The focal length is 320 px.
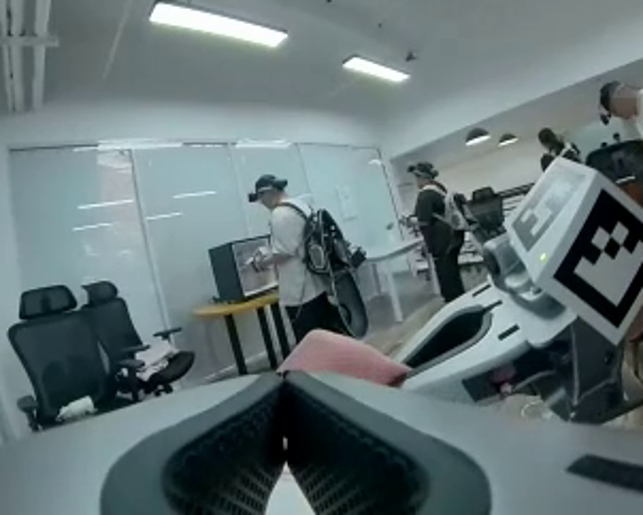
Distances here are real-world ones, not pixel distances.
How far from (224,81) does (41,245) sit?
2.721 meters

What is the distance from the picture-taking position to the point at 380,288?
488.7 cm

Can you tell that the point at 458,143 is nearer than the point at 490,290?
No

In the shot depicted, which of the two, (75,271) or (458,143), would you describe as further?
(458,143)

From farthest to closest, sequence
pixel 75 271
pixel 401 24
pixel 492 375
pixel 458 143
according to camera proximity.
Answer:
pixel 458 143 → pixel 401 24 → pixel 75 271 → pixel 492 375

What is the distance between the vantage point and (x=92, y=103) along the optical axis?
92.00 inches

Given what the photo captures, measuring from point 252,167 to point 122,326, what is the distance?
88.76 inches

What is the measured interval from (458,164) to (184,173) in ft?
17.374

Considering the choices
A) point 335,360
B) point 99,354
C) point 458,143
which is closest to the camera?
point 335,360

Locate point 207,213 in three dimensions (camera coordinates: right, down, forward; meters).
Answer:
(-1.172, -0.444, 3.157)

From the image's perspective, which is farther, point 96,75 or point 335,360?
point 96,75

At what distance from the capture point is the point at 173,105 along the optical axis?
2941mm

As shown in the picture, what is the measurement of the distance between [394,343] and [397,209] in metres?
2.950

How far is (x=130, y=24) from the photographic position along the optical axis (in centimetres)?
221.6

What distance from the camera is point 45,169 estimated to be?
2.053 m

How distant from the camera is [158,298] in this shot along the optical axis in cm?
271.1

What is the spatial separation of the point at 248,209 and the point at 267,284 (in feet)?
3.774

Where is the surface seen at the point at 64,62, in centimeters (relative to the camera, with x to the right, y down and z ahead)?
(-235.1, -178.9, 209.3)

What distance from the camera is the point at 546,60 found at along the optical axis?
3.820 meters

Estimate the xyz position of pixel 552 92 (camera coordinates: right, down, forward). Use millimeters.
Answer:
(3446, -2291, 3902)

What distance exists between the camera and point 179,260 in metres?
2.898

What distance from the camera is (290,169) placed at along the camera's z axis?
4021 mm

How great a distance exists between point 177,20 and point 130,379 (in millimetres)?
2443
